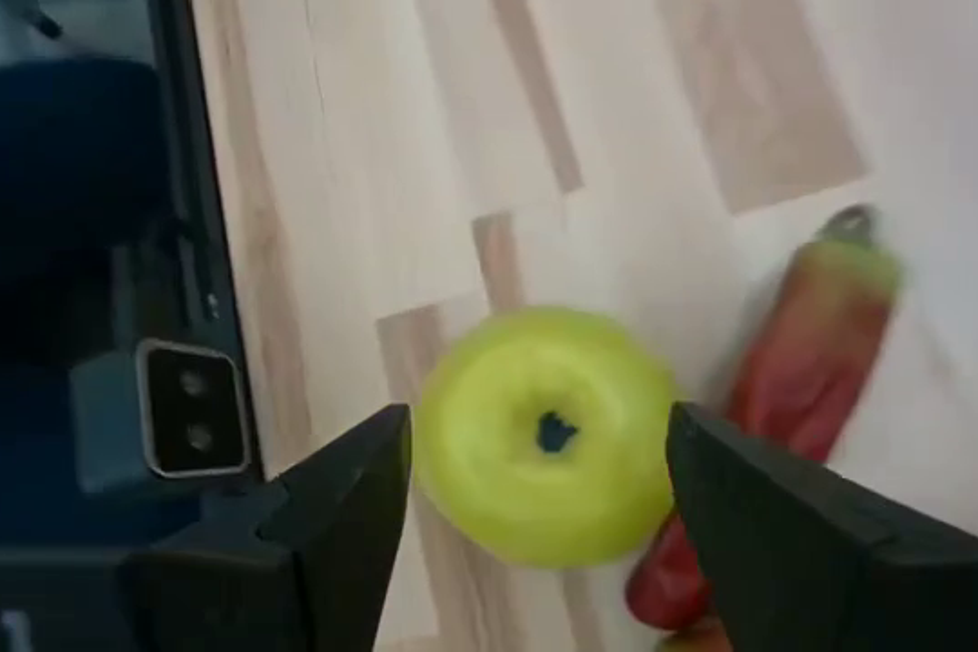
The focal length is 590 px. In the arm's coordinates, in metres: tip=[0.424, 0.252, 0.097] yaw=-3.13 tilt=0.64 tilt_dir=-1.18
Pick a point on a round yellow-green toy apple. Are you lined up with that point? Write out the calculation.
Round yellow-green toy apple: pixel (542, 410)
Where the gripper would land if it went straight down: (573, 438)
Gap right in the picture ≈ -0.009 m
Gap up in the picture ≈ 0.008 m
Picture right, in the arm's axes = (cos(yaw), sin(yaw)) = (cos(-3.13), sin(-3.13)) = (-1.000, -0.012)
Picture up, in the arm's axes = (-sin(yaw), cos(yaw)) = (0.012, -1.000)
Move = gap right × picture right + gap up × picture up = -0.009 × (-1.000, -0.012) + 0.008 × (0.012, -1.000) = (0.009, -0.008) m
Target = tip + move = (0.424, 0.252) + (0.009, -0.008) = (0.433, 0.244) m
Length of the move = √(0.009² + (-0.008)²) = 0.012 m
Lined up (within 0.02 m)? 0.012 < 0.02, so yes
